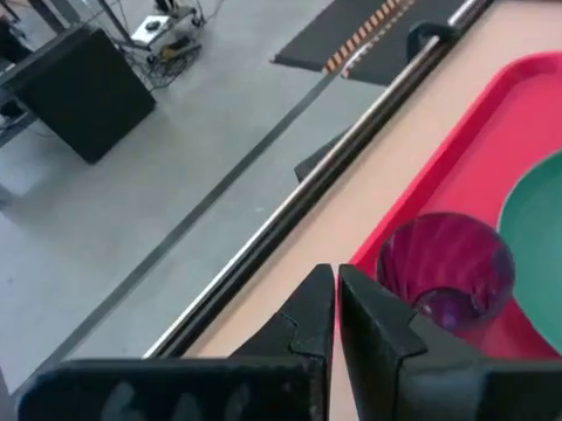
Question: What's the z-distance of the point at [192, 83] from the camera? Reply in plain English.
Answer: 2666 mm.

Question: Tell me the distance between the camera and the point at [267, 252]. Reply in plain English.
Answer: Roughly 455 mm.

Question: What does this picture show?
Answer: A dark robot gripper is held over a table next to a pinkish-red tray with a purple see-through cup and a green round dish on it.

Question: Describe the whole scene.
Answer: A black gripper reaches in from the bottom of the view, close to a purple transparent cup on a pinkish-red tray, with part of a green round dish beside it. The tray sits on a light tan table with a dark and metallic rail along its edge. Beyond the table is a grey floor with a black box-like object, some cables and a dark mat with an orange striped strip.

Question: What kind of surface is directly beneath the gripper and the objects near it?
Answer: A light tan tabletop

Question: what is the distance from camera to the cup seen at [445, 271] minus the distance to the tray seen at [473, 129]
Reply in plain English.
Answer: About -144 mm.

